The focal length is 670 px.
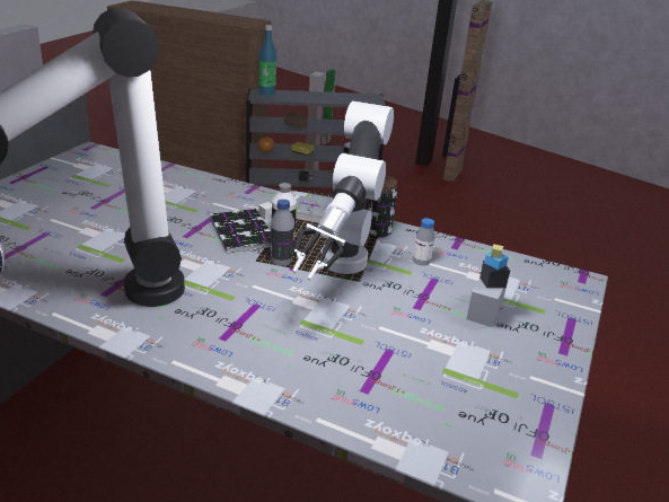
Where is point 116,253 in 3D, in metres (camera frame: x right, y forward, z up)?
(-0.535, 1.610, -0.006)

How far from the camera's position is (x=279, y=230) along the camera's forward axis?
1570 millimetres

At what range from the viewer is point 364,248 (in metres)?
1.648

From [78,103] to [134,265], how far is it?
100.8 centimetres

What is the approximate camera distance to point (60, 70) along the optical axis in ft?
3.731

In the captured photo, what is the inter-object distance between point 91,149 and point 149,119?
3.321 ft

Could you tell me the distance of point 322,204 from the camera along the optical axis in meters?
1.871

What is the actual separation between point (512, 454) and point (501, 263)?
0.430m

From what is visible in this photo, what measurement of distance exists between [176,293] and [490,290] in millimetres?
676

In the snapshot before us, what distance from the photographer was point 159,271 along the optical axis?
1.402m

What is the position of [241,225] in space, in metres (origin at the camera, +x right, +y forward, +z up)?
(-0.244, 1.752, 0.068)

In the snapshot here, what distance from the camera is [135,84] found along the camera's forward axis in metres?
1.206

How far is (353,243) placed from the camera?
1577 millimetres

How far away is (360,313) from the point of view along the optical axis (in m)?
1.474

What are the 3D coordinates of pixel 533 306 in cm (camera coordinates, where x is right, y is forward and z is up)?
(44.5, 155.1, -12.4)

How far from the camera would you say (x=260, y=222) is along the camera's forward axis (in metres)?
1.770

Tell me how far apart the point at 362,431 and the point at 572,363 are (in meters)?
0.484
